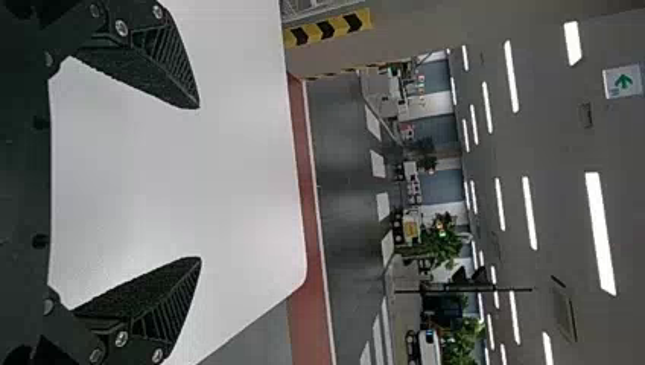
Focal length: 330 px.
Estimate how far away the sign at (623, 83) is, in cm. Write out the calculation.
Actual size ≈ 22.0 cm
Endpoints: (621, 67), (625, 96)
Size in pixels = sqrt((625 - 621)^2 + (96 - 67)^2) = 29 px
Depth = focal length * actual size / size in pixels = 330 * 22.0 / 29 = 250.3 cm
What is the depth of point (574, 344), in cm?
448.9
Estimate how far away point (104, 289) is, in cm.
24.3
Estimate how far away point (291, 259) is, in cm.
54.8
